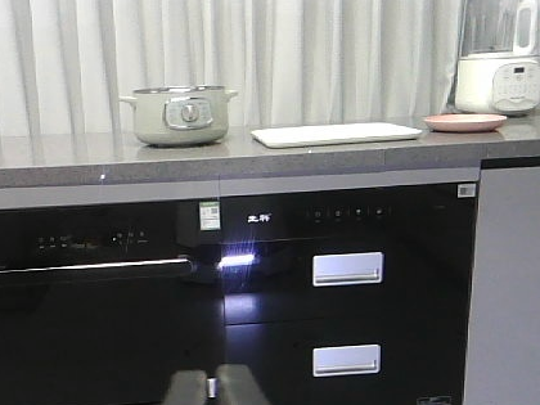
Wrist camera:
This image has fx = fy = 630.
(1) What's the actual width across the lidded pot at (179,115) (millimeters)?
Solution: Around 138 mm, I'd say.
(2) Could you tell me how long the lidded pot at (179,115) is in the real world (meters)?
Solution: 0.234 m, roughly.
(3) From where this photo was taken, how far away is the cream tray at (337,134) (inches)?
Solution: It's about 62.0 in away.
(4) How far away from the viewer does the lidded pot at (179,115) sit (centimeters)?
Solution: Looks like 149.9 cm.
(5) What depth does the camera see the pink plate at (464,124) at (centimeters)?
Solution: About 154.2 cm from the camera.
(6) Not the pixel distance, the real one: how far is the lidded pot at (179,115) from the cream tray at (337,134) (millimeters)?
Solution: I get 397 mm.
